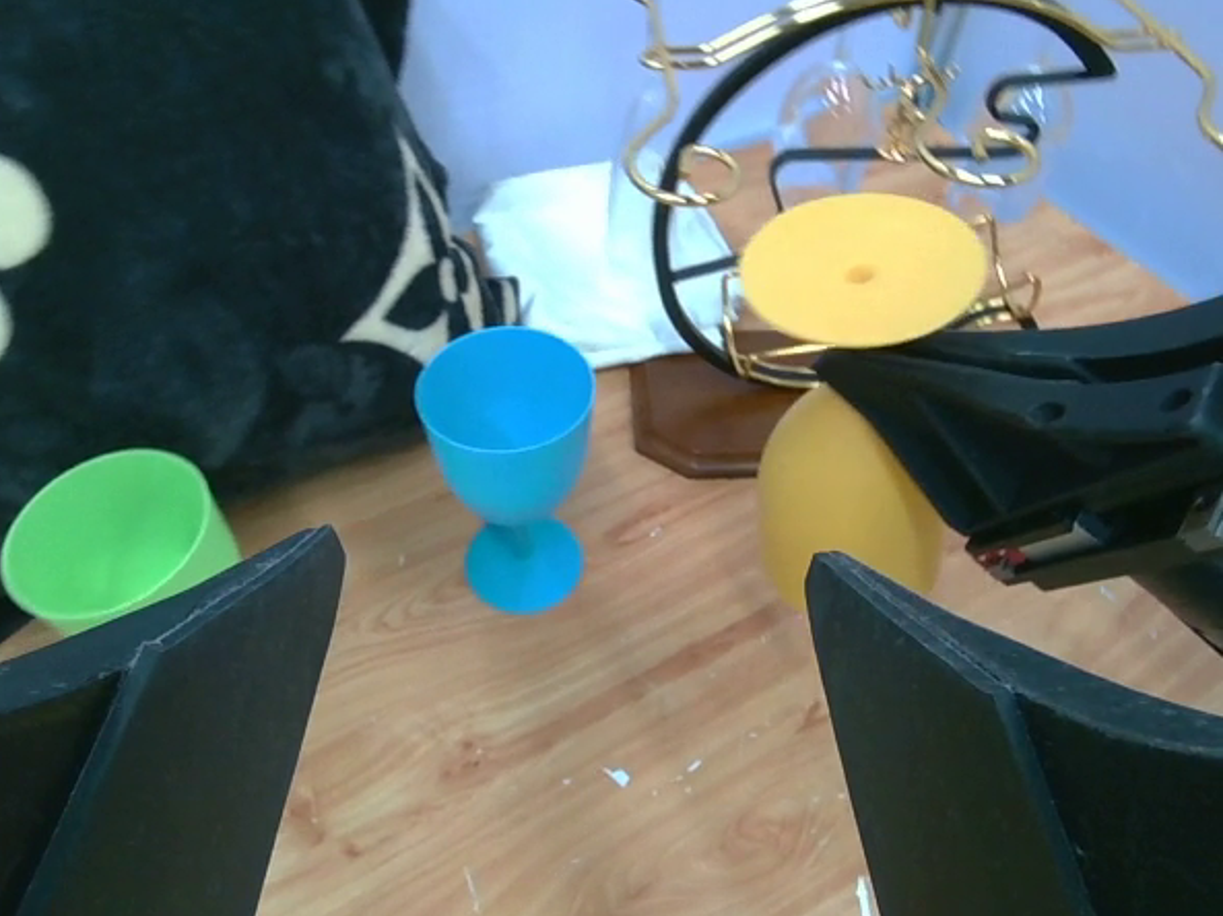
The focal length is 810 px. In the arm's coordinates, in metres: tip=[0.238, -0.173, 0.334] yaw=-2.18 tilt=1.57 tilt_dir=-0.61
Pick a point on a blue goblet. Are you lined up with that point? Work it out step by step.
Blue goblet: pixel (506, 397)
Going straight down, the gripper lands at: (575, 914)
Offset right in the picture ≈ -0.043 m
Offset up in the picture ≈ 0.222 m
Picture right, in the arm's axes = (cos(yaw), sin(yaw)) = (cos(-2.18), sin(-2.18)) = (-0.572, -0.820)
Picture up, in the arm's axes = (-sin(yaw), cos(yaw)) = (0.820, -0.572)
Move = offset right × picture right + offset up × picture up = -0.043 × (-0.572, -0.820) + 0.222 × (0.820, -0.572) = (0.207, -0.092) m
Goal = tip + move = (0.238, -0.173) + (0.207, -0.092) = (0.445, -0.265) m
Length of the move = √(0.207² + (-0.092)²) = 0.227 m
Lined up (within 0.02 m)? 0.227 ≥ 0.02, so no
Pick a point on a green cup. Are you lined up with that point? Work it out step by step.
Green cup: pixel (124, 531)
Going straight down, the gripper lands at: (575, 914)
Offset right in the picture ≈ -0.220 m
Offset up in the picture ≈ 0.134 m
Picture right, in the arm's axes = (cos(yaw), sin(yaw)) = (cos(-2.18), sin(-2.18)) = (-0.572, -0.820)
Picture up, in the arm's axes = (-sin(yaw), cos(yaw)) = (0.820, -0.572)
Move = offset right × picture right + offset up × picture up = -0.220 × (-0.572, -0.820) + 0.134 × (0.820, -0.572) = (0.236, 0.104) m
Goal = tip + move = (0.238, -0.173) + (0.236, 0.104) = (0.474, -0.069) m
Length of the move = √(0.236² + 0.104²) = 0.258 m
Lined up (within 0.02 m)? 0.258 ≥ 0.02, so no
